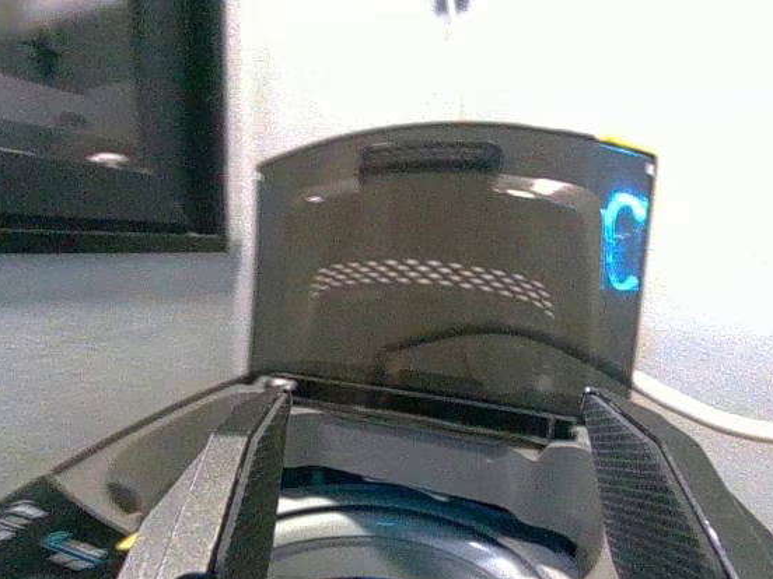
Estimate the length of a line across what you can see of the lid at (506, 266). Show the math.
True size ~ 41.8 cm
Endpoints: (257, 240), (642, 281)
Size in the image = sqrt((642 - 257)**2 + (281 - 240)**2) = 387 px
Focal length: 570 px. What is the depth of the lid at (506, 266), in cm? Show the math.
Depth = focal length * true size / size in the image = 570 * 41.8 / 387 = 61.6 cm
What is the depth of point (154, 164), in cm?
77.1
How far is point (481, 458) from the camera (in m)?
0.555
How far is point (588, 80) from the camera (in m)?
0.649
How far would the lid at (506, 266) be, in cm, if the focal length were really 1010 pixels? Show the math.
Depth = focal length * true size / size in the image = 1010 * 41.8 / 387 = 109.1 cm
